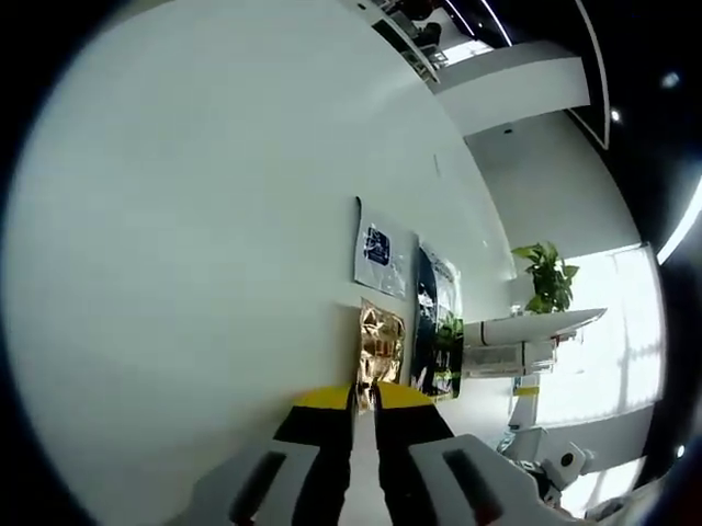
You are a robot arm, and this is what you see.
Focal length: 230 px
Operator: In the actual world, the gold foil sachet at pixel column 381, row 345 is how far from the white bottles at pixel column 516, row 340, in m? Roughly is fine.
Robot: 0.16m.
Operator: Check if the white table at pixel column 165, row 274 is closer to camera than the white sachet at pixel column 378, row 249. (yes/no)
Robot: Yes.
Operator: Would the spot at pixel column 370, row 197 be more than 0.07m from the camera in this shot? (yes/no)
Robot: Yes.
Operator: How far away from the viewer does the white bottles at pixel column 516, row 340 sit, in m? Roughly is fine.
Robot: 0.20m.
